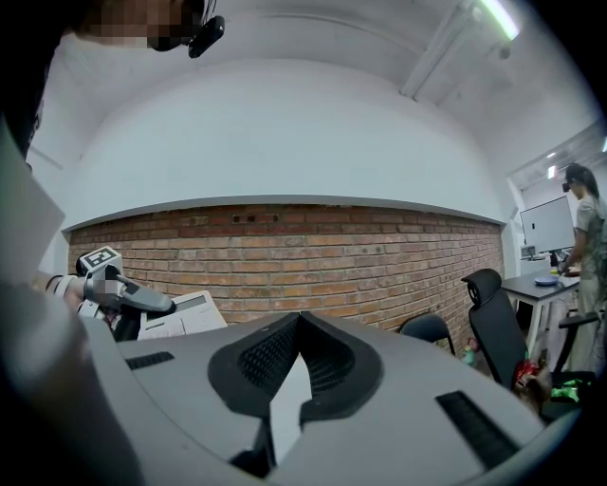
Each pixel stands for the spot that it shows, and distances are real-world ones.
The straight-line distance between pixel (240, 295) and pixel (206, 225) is 40.1 centimeters.
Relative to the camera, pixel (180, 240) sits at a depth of 63.0 centimeters.
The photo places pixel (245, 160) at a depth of 59.2 centimeters.
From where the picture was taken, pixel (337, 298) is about 66.9 centimeters away.
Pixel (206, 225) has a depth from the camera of 66.1 centimeters.
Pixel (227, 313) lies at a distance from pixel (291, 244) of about 46.3 centimeters.
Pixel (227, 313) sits 59.7 centimeters from the camera.
